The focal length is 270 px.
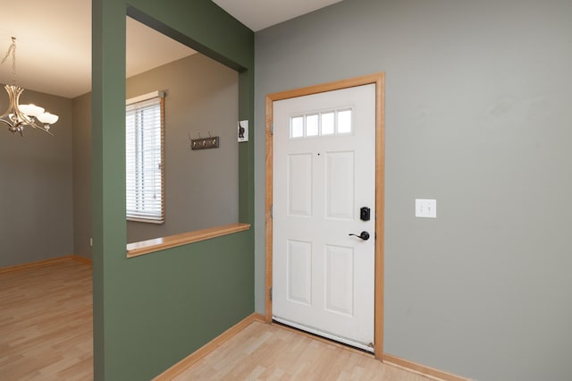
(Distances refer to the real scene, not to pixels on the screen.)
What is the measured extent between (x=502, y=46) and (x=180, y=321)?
2.83 m

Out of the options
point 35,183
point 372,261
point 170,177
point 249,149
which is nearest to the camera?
point 372,261

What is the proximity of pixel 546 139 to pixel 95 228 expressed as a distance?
268 centimetres

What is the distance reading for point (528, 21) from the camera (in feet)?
5.35

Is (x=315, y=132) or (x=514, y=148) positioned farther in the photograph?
(x=315, y=132)

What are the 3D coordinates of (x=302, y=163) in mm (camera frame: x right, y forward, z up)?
(147, 2432, 242)

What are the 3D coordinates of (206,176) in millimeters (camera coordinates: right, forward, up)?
(-901, 3121, 158)

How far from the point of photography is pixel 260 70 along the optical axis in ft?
8.67

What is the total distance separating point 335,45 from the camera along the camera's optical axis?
225 centimetres

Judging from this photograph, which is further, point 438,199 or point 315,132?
point 315,132

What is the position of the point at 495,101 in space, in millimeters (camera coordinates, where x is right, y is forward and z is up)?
(1309, 1712, 555)

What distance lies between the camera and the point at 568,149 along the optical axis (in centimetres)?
155

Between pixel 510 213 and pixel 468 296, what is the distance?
597mm

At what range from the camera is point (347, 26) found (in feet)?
7.22

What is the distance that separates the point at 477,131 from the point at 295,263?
1727 mm

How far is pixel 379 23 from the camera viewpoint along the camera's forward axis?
2072 mm

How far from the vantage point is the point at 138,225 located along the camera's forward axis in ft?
12.6

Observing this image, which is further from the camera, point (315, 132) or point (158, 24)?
point (315, 132)

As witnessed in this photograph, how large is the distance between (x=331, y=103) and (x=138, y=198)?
121 inches

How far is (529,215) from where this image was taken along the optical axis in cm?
164

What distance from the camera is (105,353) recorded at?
61.8 inches

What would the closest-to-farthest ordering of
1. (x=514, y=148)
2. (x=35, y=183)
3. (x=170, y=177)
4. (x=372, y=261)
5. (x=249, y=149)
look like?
(x=514, y=148), (x=372, y=261), (x=249, y=149), (x=170, y=177), (x=35, y=183)

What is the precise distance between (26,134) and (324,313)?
535 centimetres
